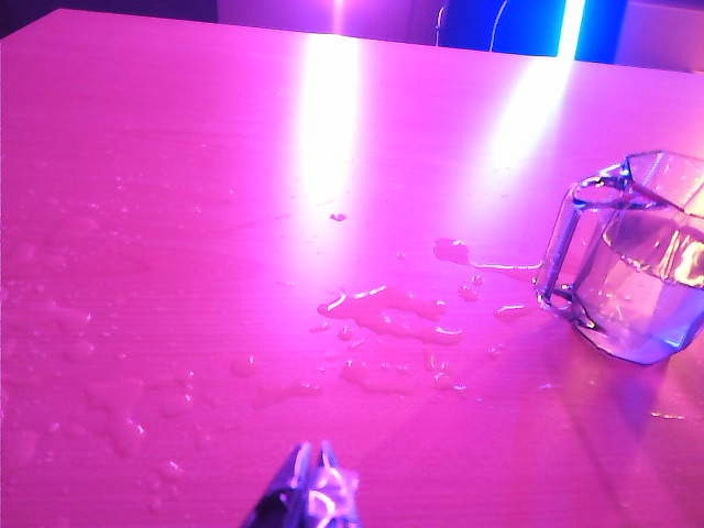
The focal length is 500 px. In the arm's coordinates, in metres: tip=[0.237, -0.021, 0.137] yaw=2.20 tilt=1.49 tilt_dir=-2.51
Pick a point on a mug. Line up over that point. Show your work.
Mug: at (638, 271)
Going straight down, the gripper lands: below the image
Error right in the image ≈ 0.155 m
Error up in the image ≈ 0.158 m
Image right, in the arm's axes = (cos(yaw), sin(yaw)) = (cos(2.20), sin(2.20)) = (-0.589, 0.808)
Image up, in the arm's axes = (-sin(yaw), cos(yaw)) = (-0.808, -0.589)
Move = error right × image right + error up × image up = 0.155 × (-0.589, 0.808) + 0.158 × (-0.808, -0.589) = (-0.219, 0.032) m
New position = tip + move = (0.237, -0.021) + (-0.219, 0.032) = (0.018, 0.011) m
Length of the move = √((-0.219)² + 0.032²) = 0.221 m
Lined up to begin with (within 0.02 m)? 0.221 ≥ 0.02, so no
